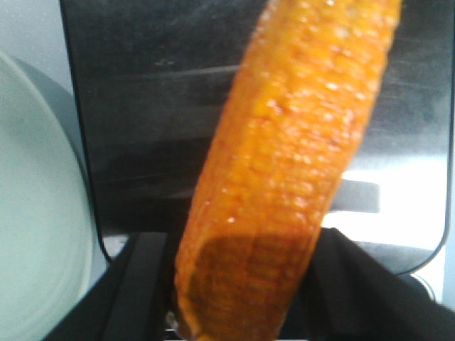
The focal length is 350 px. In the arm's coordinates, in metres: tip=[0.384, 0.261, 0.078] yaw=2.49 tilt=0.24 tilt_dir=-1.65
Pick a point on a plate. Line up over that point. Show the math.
Plate: at (47, 239)
Where the gripper would land: (234, 258)
Error right in the image ~ -0.100 m
Error up in the image ~ -0.014 m, ignoring height (the point only appears above the landing spot because of the viewpoint)
Image right, in the arm's axes = (cos(yaw), sin(yaw)) = (cos(2.49), sin(2.49)) = (-0.795, 0.606)
Image up, in the arm's axes = (-sin(yaw), cos(yaw)) = (-0.606, -0.795)
Move = error right * image right + error up * image up = -0.100 * (-0.795, 0.606) + (-0.014) * (-0.606, -0.795) = (0.088, -0.049) m
Goal = tip + move = (0.384, 0.261) + (0.088, -0.049) = (0.472, 0.212) m
Distance to move = sqrt(0.088**2 + (-0.049)**2) = 0.101 m
Lined up already (within 0.02 m)? 0.101 >= 0.02, so no
